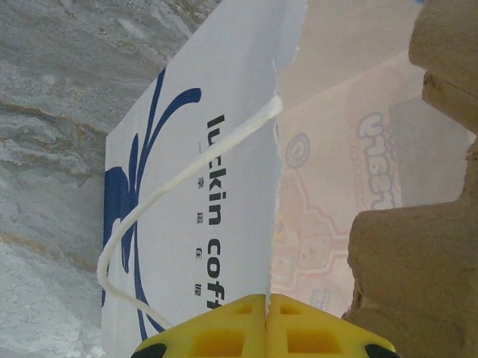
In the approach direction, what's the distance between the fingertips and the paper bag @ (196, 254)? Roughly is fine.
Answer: 5 cm
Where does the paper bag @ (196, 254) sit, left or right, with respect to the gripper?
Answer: Left
